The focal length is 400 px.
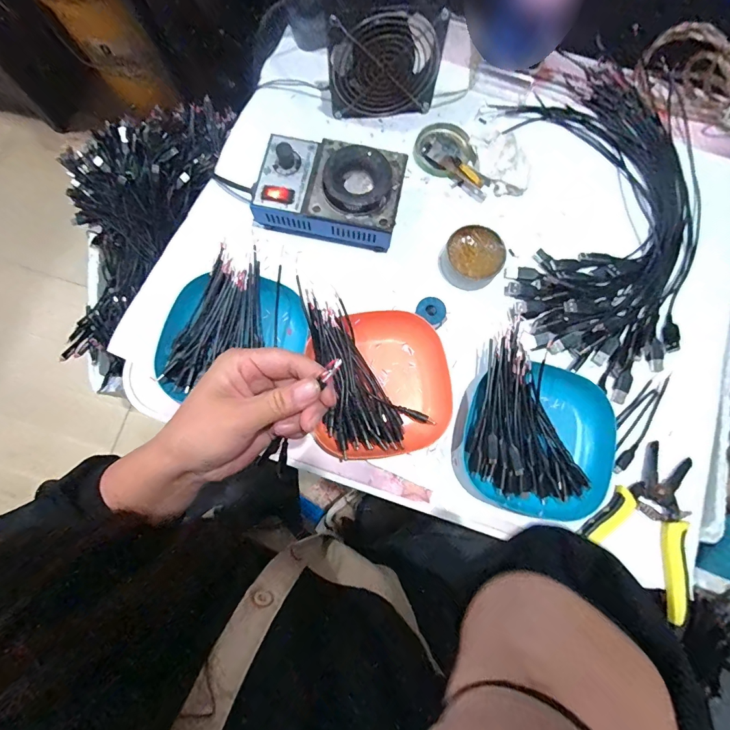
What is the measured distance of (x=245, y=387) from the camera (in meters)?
0.268

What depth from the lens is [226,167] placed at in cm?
47.2

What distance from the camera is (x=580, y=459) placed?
0.383 m

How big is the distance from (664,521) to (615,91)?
19.44 inches

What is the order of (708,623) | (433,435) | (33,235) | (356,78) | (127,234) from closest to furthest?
(433,435), (356,78), (708,623), (127,234), (33,235)

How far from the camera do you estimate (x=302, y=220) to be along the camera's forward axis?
0.411 m

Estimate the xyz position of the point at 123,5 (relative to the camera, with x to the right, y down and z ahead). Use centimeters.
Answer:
(-50.0, -74.5, 82.4)

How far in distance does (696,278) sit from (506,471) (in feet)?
1.006

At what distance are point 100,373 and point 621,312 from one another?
795 mm

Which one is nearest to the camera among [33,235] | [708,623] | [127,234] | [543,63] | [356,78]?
[356,78]

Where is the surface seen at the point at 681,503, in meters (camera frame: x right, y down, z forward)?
(0.308, 0.135, 0.387)

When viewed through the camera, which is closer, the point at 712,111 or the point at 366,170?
the point at 366,170

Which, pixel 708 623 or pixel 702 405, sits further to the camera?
pixel 708 623

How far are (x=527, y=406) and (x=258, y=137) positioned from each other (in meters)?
0.439

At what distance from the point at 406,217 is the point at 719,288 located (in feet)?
1.160

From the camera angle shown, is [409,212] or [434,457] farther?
[409,212]

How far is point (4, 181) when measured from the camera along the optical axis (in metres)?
1.036

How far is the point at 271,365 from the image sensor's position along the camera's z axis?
0.883ft

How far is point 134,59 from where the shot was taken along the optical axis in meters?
0.963

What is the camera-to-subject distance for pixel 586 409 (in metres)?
0.389

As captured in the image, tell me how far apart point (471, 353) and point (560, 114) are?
0.323 metres

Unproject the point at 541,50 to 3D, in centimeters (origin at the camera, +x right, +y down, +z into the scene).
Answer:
(20.7, -36.8, 46.5)

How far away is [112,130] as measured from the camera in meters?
0.682
